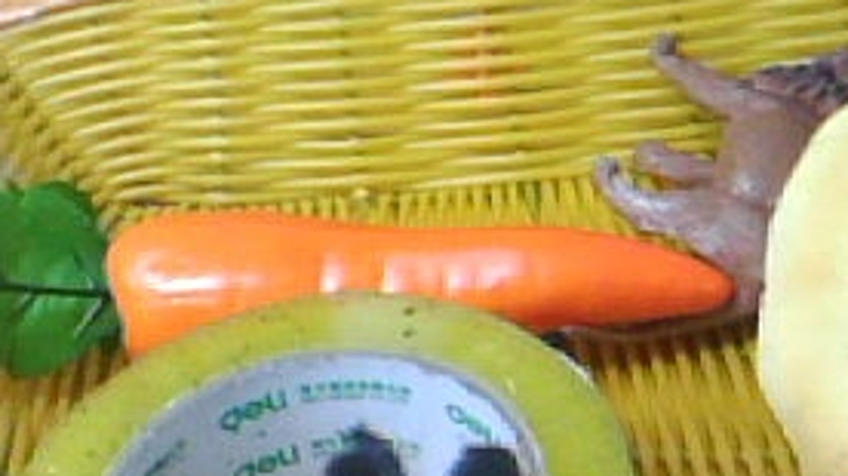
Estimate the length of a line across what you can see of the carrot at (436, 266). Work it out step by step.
Real size ≈ 13.2 cm
Edge pixels: (110, 286), (683, 252)
Size in the image = √((683 − 110)² + (286 − 252)²) = 574 px
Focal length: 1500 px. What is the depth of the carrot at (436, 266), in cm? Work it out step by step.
Distance = focal length × real size / size in the image = 1500 × 13.2 / 574 = 34.5 cm
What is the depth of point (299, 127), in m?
0.416
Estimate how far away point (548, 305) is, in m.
0.336
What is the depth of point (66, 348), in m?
0.353
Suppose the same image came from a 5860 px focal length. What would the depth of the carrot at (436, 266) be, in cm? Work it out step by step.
Distance = focal length × real size / size in the image = 5860 × 13.2 / 574 = 134.8 cm
